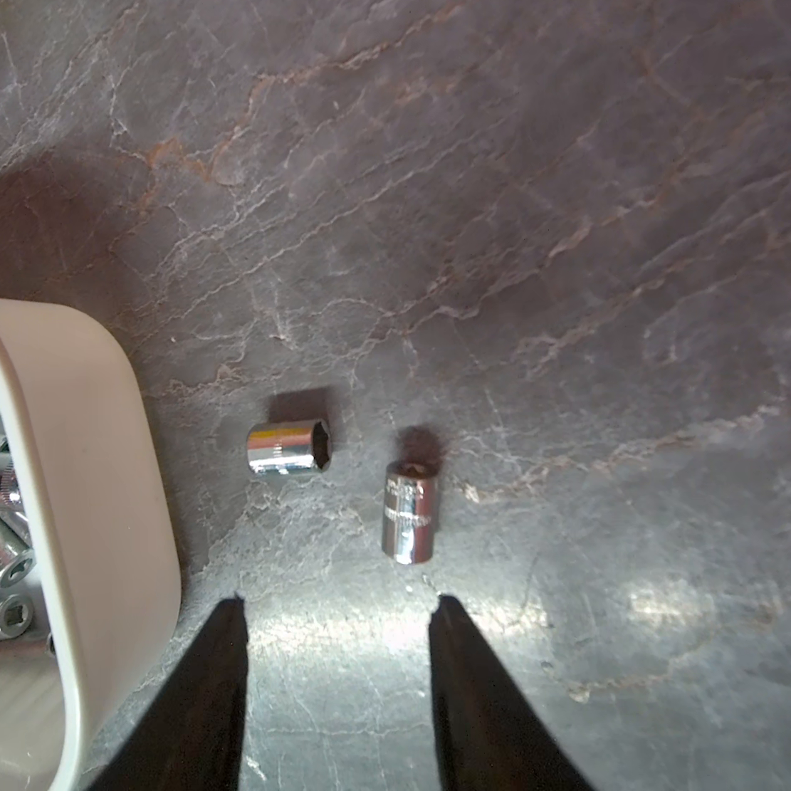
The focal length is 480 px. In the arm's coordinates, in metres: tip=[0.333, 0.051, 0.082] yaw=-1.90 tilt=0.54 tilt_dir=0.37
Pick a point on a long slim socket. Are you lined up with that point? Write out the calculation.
Long slim socket: pixel (0, 620)
Where the gripper would land: (399, 522)
Error right in the image ≈ -0.179 m
Error up in the image ≈ -0.066 m
Image right, in the arm's axes = (cos(yaw), sin(yaw)) = (cos(-1.90), sin(-1.90)) = (-0.323, -0.946)
Image up, in the arm's axes = (-sin(yaw), cos(yaw)) = (0.946, -0.323)
Move = error right × image right + error up × image up = -0.179 × (-0.323, -0.946) + (-0.066) × (0.946, -0.323) = (-0.005, 0.191) m
New position = tip + move = (0.333, 0.051) + (-0.005, 0.191) = (0.328, 0.242) m
Distance to move = √((-0.005)² + 0.191²) = 0.191 m
Lined up (within 0.02 m)? 0.191 ≥ 0.02, so no
